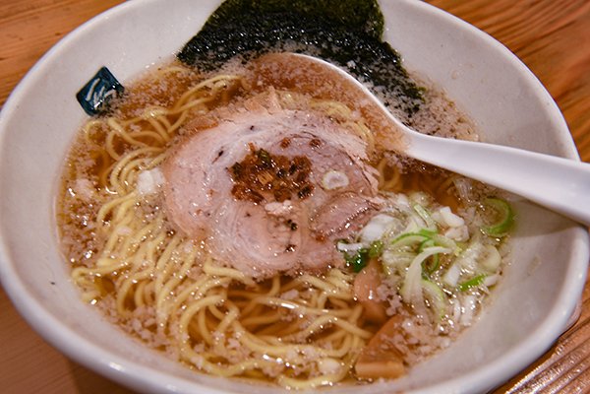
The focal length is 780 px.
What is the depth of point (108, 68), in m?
0.352
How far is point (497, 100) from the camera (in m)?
0.342
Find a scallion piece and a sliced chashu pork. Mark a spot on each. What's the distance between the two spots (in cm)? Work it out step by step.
Scallion piece: at (501, 216), depth ≈ 31.8 cm
Sliced chashu pork: at (270, 215), depth ≈ 31.5 cm
Gap in the image plane ≈ 9.4 cm
Depth gap = 31.8 - 31.5 = 0.3 cm
Straight-line distance = sqrt(gap in the image plane^2 + depth gap^2) = sqrt(9.4^2 + 0.3^2) = 9.4 cm
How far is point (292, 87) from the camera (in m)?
0.375
